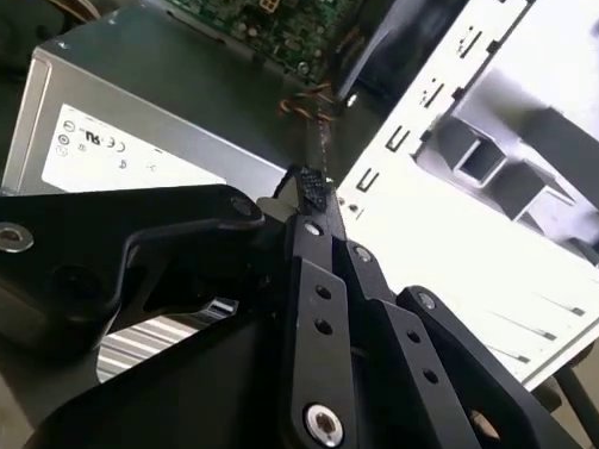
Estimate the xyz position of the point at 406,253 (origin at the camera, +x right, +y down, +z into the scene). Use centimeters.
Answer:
(9.9, 2.6, 43.7)

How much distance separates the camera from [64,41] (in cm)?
20.5

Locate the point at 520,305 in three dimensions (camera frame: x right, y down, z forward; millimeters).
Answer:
(223, 81, 477)

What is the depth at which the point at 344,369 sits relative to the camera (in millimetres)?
75

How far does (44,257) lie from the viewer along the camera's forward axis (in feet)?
0.229

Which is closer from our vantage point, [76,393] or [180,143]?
[76,393]

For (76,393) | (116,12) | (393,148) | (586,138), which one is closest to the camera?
(76,393)

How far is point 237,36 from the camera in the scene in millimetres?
322

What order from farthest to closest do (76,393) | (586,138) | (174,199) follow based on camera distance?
(586,138), (174,199), (76,393)

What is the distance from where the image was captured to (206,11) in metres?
0.313

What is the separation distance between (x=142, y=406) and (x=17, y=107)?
1.159 feet

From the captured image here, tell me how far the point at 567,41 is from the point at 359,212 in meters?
0.236

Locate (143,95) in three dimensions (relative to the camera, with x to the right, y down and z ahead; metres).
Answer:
(-0.069, -0.057, 0.204)

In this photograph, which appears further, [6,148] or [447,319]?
[6,148]

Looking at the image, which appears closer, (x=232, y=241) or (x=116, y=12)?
(x=232, y=241)

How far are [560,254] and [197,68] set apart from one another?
1.207 feet

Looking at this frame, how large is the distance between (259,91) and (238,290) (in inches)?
8.08

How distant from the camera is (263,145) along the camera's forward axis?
8.96 inches

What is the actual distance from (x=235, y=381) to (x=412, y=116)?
146 millimetres

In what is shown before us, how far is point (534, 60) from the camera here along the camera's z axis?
0.339 metres

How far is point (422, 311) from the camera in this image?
4.26 inches

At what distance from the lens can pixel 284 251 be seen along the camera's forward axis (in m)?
0.107

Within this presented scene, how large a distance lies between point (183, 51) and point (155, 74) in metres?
0.057
